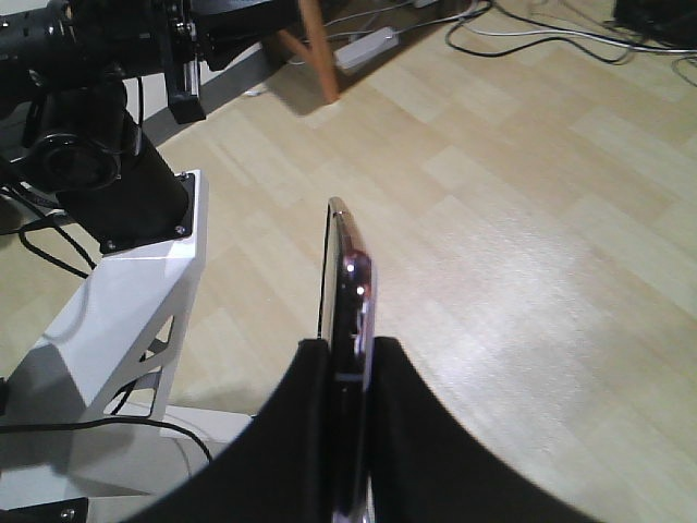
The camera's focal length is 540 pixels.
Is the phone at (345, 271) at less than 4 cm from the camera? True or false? False.
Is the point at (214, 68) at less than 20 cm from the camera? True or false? False.
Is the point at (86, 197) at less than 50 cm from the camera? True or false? True.
